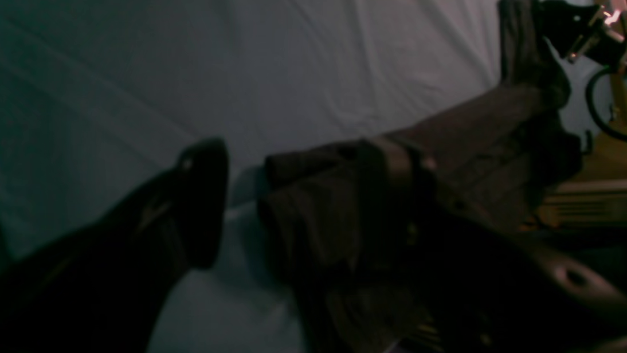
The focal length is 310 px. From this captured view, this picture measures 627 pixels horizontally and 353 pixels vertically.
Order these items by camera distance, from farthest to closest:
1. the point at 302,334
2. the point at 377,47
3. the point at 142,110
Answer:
the point at 377,47, the point at 302,334, the point at 142,110

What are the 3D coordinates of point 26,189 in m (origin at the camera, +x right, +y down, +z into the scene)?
(-0.134, 0.006, 0.139)

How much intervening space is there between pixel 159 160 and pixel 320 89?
0.138m

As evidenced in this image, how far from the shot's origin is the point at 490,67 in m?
0.456

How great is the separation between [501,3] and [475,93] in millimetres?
196

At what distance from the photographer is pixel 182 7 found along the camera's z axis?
0.194m

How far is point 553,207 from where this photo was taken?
102.4 centimetres

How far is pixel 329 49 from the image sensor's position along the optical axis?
26.6cm

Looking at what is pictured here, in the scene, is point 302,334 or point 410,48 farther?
point 410,48

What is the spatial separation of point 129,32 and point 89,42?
22 millimetres

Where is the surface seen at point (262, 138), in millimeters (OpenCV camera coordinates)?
(-36, -26, 221)

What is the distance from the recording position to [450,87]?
38.0 cm

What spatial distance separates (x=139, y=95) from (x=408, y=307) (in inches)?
10.85

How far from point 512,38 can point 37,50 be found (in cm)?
59.9

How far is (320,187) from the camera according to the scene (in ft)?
0.734

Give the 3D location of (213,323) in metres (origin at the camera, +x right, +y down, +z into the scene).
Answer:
(-0.062, 0.091, 0.187)

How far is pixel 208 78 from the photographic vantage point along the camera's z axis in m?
0.201

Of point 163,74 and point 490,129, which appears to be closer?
point 163,74

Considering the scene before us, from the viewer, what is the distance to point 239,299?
199 mm

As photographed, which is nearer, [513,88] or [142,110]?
[142,110]

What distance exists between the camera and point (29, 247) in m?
0.137

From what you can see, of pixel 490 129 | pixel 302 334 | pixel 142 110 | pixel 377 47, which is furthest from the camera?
pixel 490 129

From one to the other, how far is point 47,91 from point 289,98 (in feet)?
0.474
